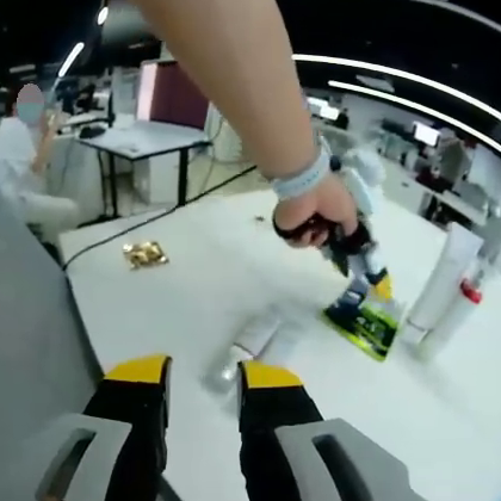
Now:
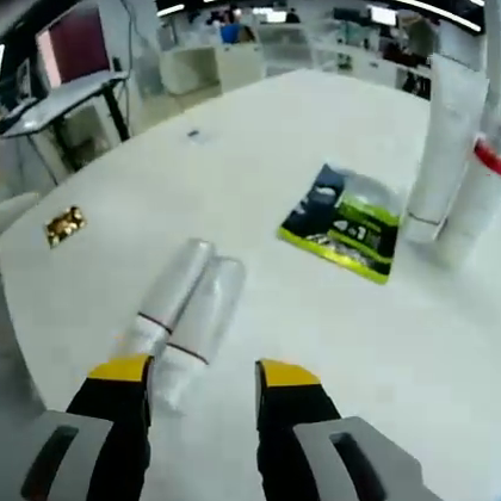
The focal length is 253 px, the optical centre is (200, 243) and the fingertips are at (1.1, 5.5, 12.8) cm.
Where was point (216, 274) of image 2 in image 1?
[272, 335]
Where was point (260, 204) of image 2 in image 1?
[308, 292]
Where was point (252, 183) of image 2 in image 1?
[304, 275]
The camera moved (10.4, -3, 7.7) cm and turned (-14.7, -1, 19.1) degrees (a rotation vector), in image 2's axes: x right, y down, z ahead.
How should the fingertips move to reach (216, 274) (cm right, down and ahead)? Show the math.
In image 1: (272, 335)
Lens distortion: too large to triangulate
Depth ≈ 19.0 cm
Right of the camera = (x - centre x) · depth / focal length = (216 - 200) · 19.0 / 253 = 1.2 cm
Down from the camera = (y - centre y) · depth / focal length = (274 - 243) · 19.0 / 253 = 2.3 cm
From the fingertips = (right, down, depth) - fingertips = (1.2, 2.3, 19.0) - (1.1, 5.5, 12.8) = (0.1, -3.2, 6.2) cm
Between the fingers? no
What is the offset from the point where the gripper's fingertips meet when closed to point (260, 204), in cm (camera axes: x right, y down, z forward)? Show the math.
In image 1: (308, 292)
Lens distortion: too large to triangulate
Depth ≈ 27.6 cm
Right of the camera ≈ 6.7 cm
Down from the camera ≈ -4.4 cm
From the fingertips = (right, down, depth) - fingertips = (6.7, -4.4, 27.6) - (1.1, 5.5, 12.8) = (5.6, -9.9, 14.8) cm
Between the fingers? no
